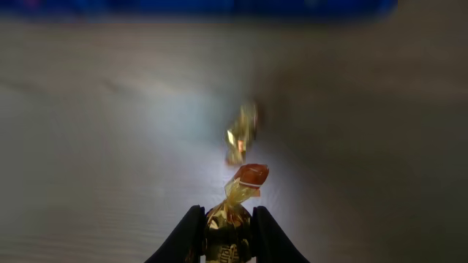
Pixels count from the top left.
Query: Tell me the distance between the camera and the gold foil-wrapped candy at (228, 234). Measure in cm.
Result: ~8.1 cm
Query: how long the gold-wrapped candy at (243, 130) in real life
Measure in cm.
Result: ~5.3 cm
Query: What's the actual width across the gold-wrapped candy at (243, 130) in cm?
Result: ~2.4 cm
